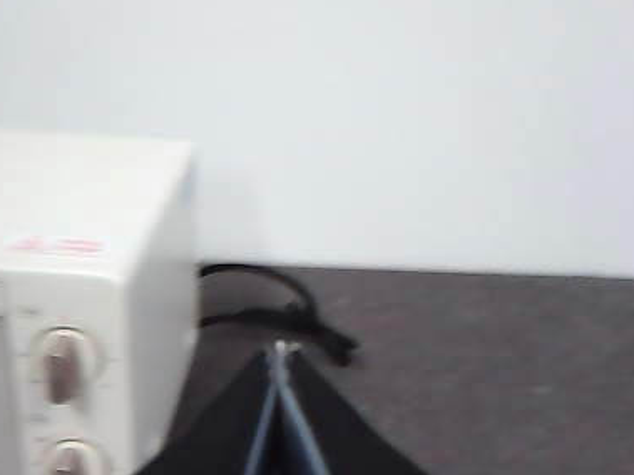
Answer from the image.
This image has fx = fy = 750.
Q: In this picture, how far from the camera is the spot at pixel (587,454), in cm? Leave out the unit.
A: 59.0
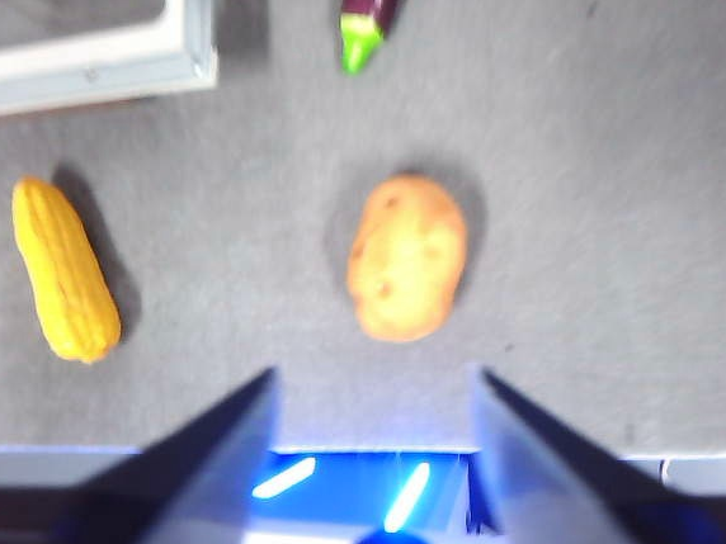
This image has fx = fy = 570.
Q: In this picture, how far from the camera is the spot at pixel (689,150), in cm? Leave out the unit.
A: 30.7
